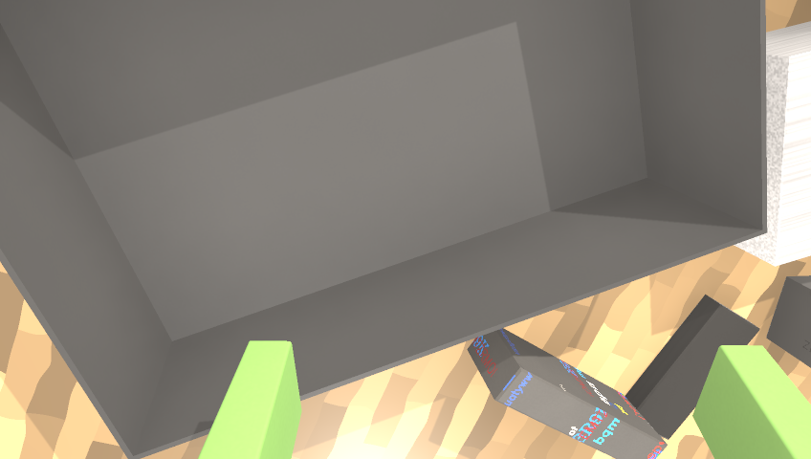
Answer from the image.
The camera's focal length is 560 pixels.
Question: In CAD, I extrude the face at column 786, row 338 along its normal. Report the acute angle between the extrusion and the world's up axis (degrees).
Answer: 90

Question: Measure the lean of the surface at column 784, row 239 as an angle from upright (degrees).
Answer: 89

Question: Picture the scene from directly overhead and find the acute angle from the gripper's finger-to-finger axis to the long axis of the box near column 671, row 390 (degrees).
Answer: 58

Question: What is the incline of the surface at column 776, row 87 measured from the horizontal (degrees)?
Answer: 90

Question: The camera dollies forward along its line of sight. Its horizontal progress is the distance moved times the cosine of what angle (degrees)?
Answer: 66

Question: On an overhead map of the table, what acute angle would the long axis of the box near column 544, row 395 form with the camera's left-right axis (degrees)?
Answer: 35

